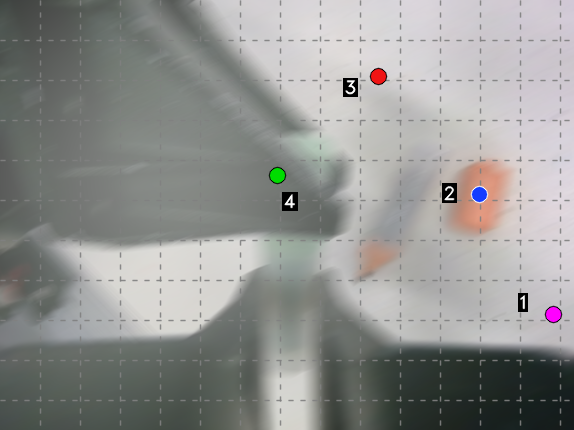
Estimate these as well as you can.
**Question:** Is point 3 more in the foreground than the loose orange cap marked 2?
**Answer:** no

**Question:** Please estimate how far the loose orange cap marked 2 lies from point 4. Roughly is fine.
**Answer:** roughly 165 mm

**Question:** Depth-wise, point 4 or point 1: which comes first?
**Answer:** Point 4 is nearer.

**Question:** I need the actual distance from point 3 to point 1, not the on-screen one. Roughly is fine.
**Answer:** Close to 193 mm.

